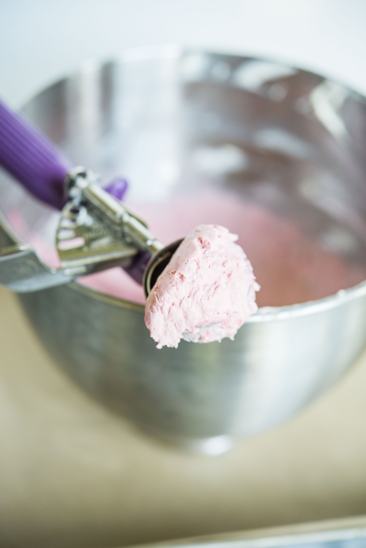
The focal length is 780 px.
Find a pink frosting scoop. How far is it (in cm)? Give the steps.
Location: (203, 290)
Opposite edges: (161, 347), (236, 235)
Span in pixels = √((236 - 161)² + (347 - 235)²) = 135 px
Physical span ≈ 5.3 cm
Distance from the camera = focal length × physical span / span in pixels = 780 × 5.3 / 135 = 30.6 cm
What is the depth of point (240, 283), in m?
0.310
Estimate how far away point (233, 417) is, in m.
0.405
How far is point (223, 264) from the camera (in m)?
0.310
